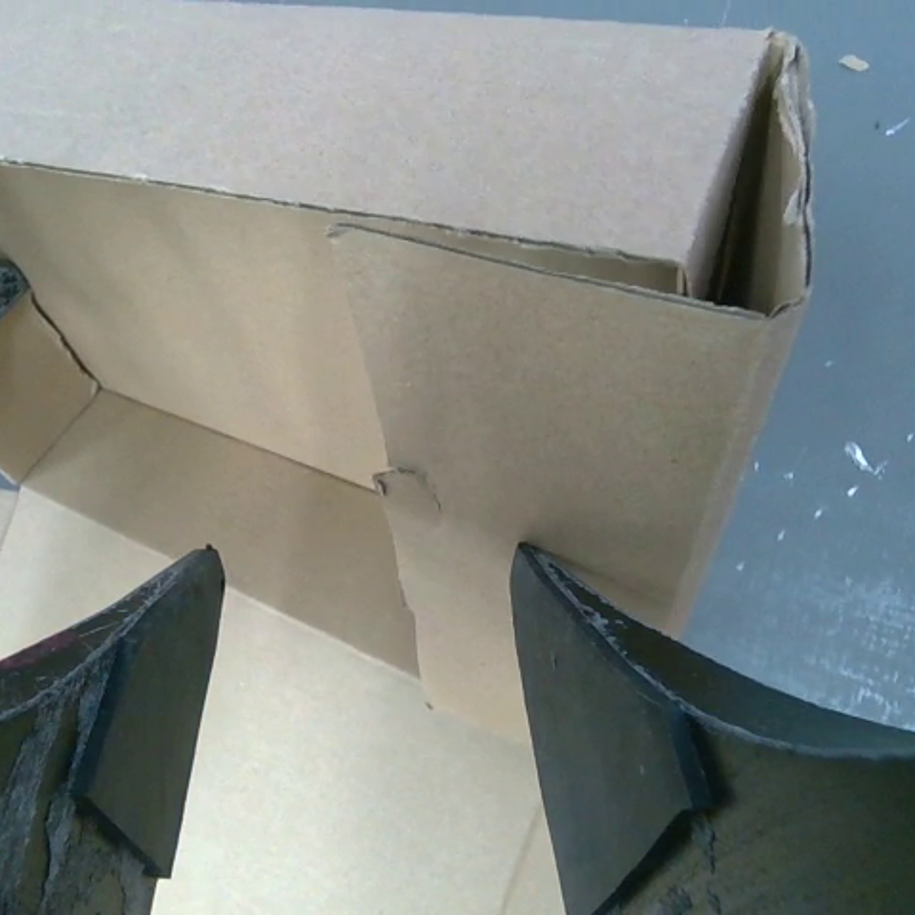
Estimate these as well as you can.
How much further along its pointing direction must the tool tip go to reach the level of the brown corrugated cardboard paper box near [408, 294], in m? 0.011
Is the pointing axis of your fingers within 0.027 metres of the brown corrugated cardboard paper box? No
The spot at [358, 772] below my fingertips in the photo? Yes
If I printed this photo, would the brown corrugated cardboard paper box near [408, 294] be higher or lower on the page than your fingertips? Higher
